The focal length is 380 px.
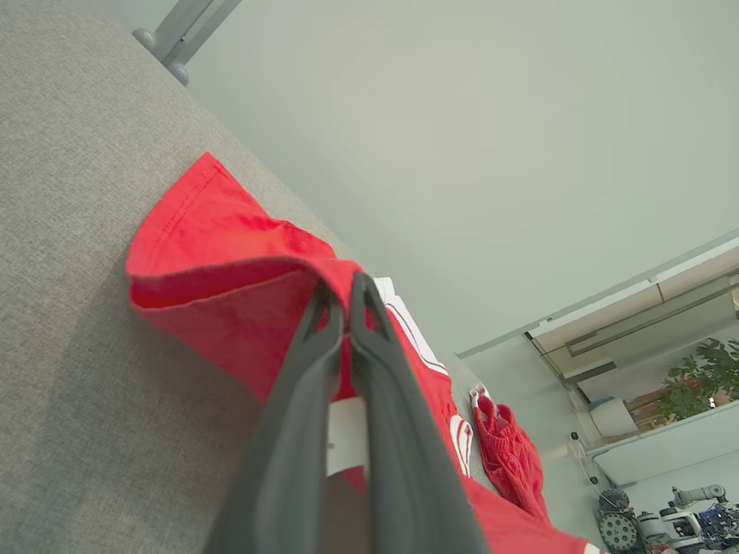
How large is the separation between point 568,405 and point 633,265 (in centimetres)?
414.7

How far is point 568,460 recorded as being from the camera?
329.0cm

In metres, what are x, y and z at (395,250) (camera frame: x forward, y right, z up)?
(0.834, 0.055, 0.058)

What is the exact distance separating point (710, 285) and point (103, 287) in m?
5.211

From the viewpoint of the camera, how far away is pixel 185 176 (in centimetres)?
25.9

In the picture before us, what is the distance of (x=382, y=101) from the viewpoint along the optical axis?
2.121 feet

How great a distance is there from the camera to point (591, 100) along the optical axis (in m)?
0.662

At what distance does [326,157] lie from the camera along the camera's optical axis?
2.296ft

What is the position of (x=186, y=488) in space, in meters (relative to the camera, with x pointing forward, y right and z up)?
(0.173, -0.087, -0.102)

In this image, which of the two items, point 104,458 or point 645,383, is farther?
point 645,383

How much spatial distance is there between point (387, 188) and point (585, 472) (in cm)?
376.2

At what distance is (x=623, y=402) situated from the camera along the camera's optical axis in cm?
461.4

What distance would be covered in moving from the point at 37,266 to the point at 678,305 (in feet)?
17.020

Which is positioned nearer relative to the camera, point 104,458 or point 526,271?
point 104,458

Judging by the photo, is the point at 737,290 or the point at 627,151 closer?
the point at 627,151

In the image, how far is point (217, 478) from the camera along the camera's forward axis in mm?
186

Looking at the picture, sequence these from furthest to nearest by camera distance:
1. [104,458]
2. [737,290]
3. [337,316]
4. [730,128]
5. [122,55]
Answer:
[737,290] → [730,128] → [122,55] → [104,458] → [337,316]

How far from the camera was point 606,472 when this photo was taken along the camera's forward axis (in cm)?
356.3

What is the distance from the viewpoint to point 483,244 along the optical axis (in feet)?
2.739

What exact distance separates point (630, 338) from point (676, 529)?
2.217 metres

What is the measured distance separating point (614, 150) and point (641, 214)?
0.169m

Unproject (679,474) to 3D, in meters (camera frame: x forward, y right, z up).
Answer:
(3.270, 2.554, -1.632)

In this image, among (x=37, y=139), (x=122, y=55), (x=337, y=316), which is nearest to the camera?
(x=337, y=316)
